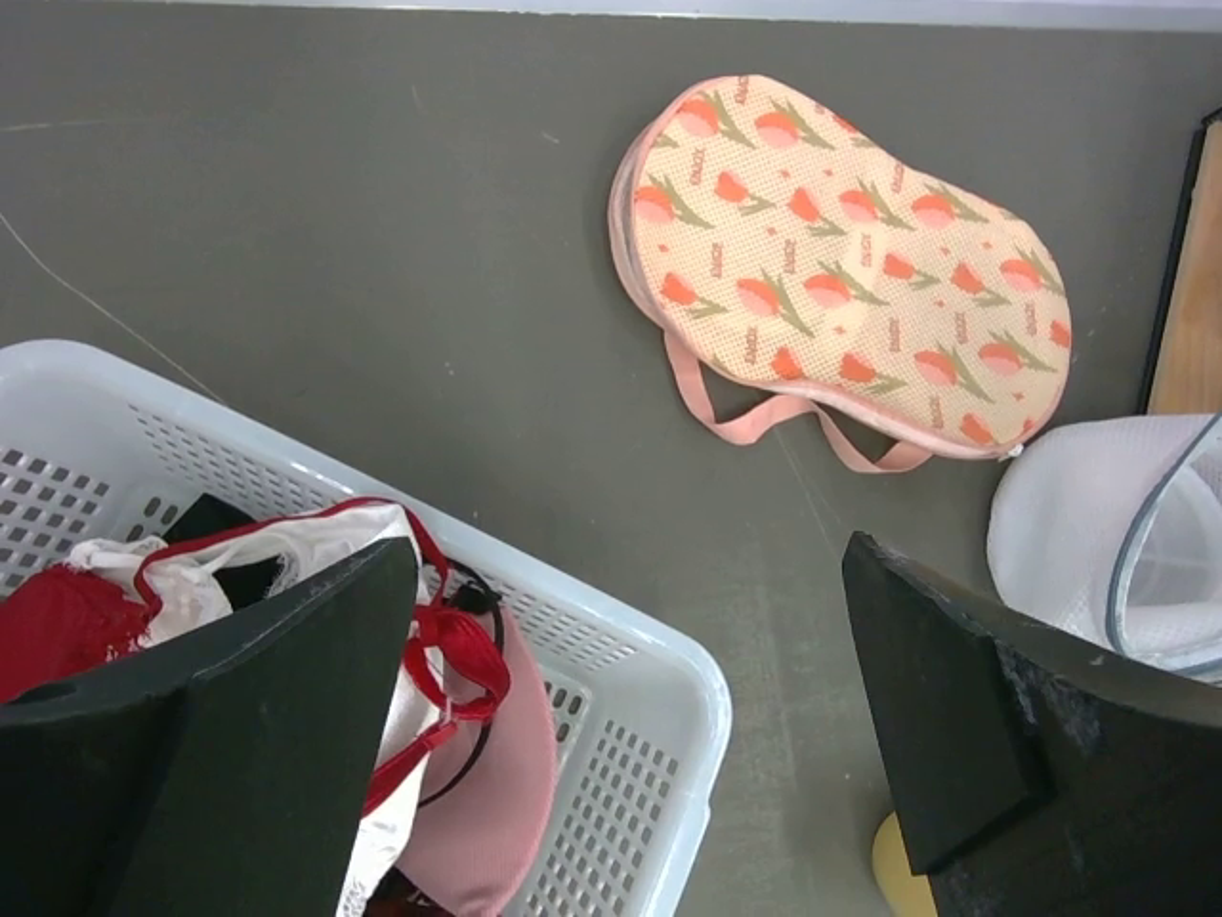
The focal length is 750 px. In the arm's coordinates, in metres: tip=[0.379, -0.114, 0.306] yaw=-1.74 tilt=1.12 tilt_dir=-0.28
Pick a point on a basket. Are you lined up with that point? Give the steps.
Basket: at (669, 688)
Spot straight below the gripper: (533, 603)
Offset right in the picture: about 0.064 m
Offset up in the picture: about -0.038 m
Picture right, in the arm's axes = (cos(yaw), sin(yaw)) = (cos(-1.74), sin(-1.74)) = (-0.168, -0.986)
Picture up, in the arm's axes = (-sin(yaw), cos(yaw)) = (0.986, -0.168)
Move = offset right * picture right + offset up * picture up = 0.064 * (-0.168, -0.986) + (-0.038) * (0.986, -0.168) = (-0.048, -0.057) m
New position = tip + move = (0.379, -0.114) + (-0.048, -0.057) = (0.331, -0.171) m
Distance to move = sqrt((-0.048)^2 + (-0.057)^2) = 0.075 m
Lined up (within 0.02 m)? 0.075 >= 0.02, so no
